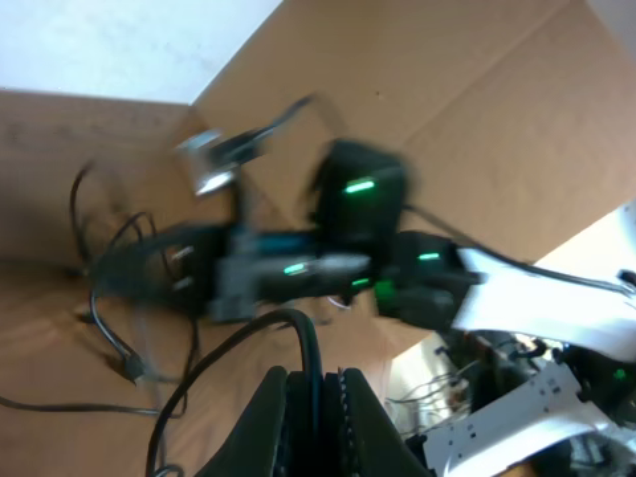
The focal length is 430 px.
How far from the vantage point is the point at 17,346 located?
0.401 metres

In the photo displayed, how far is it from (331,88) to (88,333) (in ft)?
2.380

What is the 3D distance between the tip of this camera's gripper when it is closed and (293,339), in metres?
0.685

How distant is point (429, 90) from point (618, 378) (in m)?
0.701

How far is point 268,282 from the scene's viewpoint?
0.995ft

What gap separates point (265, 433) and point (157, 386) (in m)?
0.482

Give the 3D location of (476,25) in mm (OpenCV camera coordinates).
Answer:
(320, -430, 863)

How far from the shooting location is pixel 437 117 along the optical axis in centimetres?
93.3

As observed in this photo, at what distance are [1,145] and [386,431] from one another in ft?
2.104

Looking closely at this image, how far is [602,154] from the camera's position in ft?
2.875

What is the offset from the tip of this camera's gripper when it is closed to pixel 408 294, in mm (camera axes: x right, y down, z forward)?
(67, 8, 221)

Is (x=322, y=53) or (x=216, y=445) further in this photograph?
(x=322, y=53)

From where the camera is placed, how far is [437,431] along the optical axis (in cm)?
51.5

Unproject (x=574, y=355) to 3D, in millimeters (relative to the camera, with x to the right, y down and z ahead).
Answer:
(253, 116, 421)

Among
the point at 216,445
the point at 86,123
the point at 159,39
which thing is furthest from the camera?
the point at 159,39

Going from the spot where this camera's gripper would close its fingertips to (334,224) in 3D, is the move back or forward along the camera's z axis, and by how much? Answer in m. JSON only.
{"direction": "forward", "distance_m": 0.213}

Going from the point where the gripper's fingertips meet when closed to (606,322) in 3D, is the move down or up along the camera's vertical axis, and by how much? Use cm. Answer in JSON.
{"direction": "down", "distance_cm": 3.5}

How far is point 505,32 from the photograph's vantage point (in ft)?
2.803

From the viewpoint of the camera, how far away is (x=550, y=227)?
94.0 cm

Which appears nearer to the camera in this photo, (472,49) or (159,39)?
(159,39)

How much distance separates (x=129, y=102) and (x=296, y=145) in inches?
14.54

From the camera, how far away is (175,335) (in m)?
0.559

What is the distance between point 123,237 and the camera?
0.599m

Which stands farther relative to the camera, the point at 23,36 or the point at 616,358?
the point at 23,36

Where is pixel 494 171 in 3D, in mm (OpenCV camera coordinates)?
(386, -146, 937)

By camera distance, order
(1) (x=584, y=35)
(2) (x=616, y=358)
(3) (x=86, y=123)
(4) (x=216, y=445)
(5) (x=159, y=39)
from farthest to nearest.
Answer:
(1) (x=584, y=35), (5) (x=159, y=39), (3) (x=86, y=123), (4) (x=216, y=445), (2) (x=616, y=358)

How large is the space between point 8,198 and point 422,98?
2.530 ft
